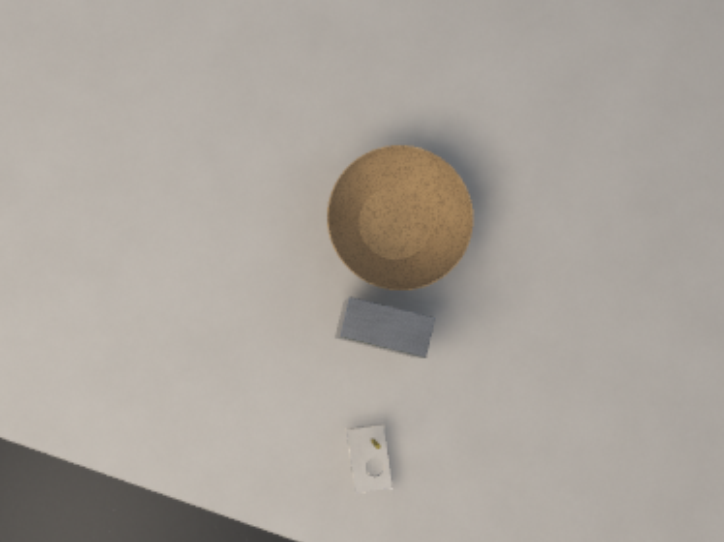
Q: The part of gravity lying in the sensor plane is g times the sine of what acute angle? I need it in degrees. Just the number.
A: 5
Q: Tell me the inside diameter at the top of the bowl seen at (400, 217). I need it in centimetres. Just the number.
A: 14
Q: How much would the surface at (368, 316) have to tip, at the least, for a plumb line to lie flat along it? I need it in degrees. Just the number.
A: 90
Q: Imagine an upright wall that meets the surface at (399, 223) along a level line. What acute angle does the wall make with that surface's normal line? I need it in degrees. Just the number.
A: 0
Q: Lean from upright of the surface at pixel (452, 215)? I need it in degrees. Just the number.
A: 37
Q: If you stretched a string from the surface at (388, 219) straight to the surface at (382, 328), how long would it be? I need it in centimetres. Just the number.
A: 15
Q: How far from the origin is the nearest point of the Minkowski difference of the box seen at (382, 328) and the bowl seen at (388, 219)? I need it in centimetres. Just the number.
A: 2
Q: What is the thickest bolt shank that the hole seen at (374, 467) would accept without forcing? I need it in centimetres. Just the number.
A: 2
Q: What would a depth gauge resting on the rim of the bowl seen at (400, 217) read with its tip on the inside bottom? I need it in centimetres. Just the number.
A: 5
